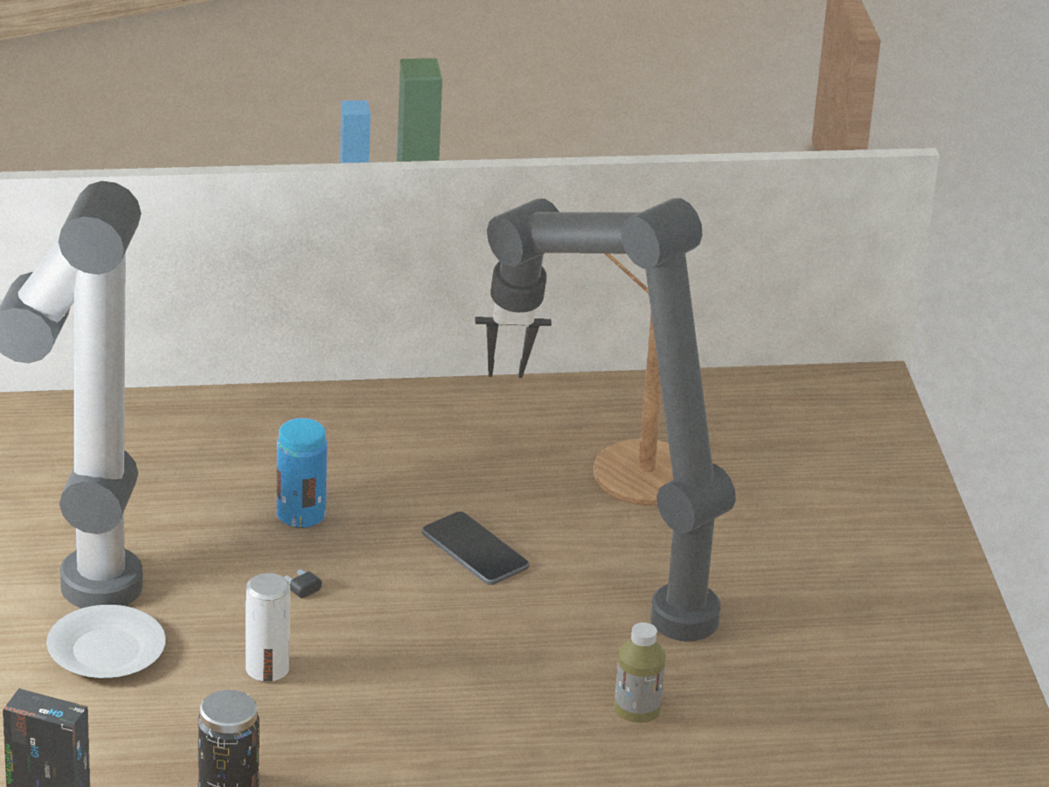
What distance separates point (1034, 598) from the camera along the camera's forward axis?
5670 millimetres

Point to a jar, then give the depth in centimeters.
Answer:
(302, 473), 435.6 centimeters

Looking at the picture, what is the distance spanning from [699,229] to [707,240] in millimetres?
621

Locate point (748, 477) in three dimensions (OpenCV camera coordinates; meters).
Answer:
(0.303, 0.113, 4.558)

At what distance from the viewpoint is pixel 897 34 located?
7.358 meters

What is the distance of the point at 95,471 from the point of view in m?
4.145

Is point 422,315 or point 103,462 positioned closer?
point 103,462

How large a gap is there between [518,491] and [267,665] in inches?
20.86

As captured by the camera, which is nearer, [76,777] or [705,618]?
[76,777]

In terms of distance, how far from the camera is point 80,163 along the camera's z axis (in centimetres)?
672.0

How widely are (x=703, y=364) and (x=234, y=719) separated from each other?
3.765ft

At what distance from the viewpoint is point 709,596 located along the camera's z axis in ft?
14.016

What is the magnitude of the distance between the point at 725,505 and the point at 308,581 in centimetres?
54.5

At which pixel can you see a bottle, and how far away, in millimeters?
(640, 676), 4071 millimeters

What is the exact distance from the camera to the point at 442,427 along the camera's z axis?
15.164 feet

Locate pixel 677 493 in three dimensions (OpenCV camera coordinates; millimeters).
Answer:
(189, 123, 4141)

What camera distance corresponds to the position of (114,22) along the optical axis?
23.712ft

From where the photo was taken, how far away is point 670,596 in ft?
13.922

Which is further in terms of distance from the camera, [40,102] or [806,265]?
[40,102]
